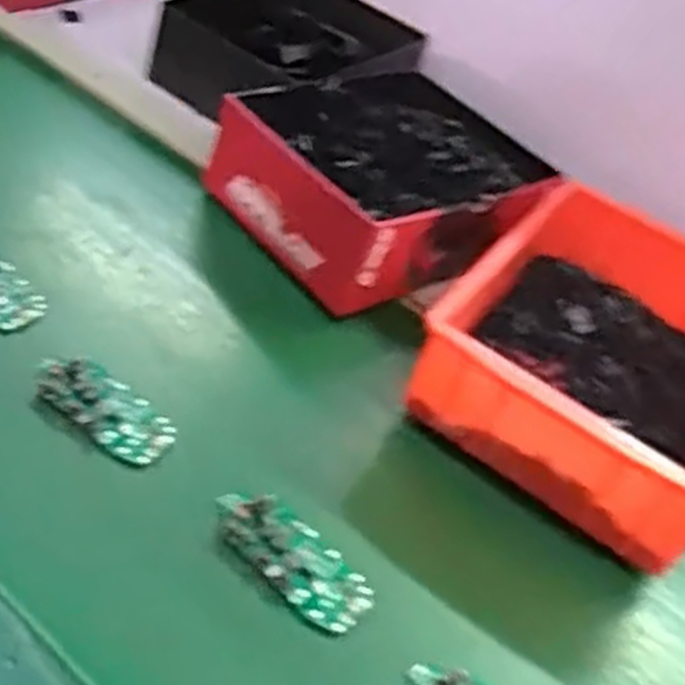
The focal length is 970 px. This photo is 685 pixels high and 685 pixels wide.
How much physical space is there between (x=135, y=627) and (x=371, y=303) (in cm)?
31.4

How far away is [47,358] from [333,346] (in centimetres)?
22.0

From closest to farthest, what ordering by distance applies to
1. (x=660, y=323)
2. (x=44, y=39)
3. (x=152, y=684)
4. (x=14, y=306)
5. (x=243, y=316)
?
(x=152, y=684), (x=14, y=306), (x=243, y=316), (x=660, y=323), (x=44, y=39)

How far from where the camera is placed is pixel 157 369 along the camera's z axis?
68.0 cm

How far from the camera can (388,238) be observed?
0.714 m

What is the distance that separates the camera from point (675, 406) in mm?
779

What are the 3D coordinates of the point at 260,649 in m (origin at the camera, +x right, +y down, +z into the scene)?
(-0.048, 0.166, 0.566)

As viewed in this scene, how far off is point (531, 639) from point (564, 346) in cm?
25.2

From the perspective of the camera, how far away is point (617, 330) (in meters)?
0.822

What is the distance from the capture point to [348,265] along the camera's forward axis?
2.438 feet

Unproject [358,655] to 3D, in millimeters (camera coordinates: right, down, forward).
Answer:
(6, 169, 571)

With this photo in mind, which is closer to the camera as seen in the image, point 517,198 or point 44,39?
point 517,198

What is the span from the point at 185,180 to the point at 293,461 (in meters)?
0.310

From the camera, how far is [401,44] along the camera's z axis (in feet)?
3.285

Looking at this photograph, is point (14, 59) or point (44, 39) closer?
point (14, 59)

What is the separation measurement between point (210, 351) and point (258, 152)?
177mm

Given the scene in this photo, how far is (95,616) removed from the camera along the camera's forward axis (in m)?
0.562

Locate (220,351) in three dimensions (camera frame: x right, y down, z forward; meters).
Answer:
(-0.090, 0.006, 0.718)

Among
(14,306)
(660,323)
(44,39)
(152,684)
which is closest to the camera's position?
(152,684)

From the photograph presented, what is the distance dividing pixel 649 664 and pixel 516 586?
0.083 metres

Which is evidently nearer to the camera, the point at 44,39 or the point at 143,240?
the point at 143,240

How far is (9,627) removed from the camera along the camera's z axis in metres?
0.512

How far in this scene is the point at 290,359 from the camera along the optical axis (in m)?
0.736
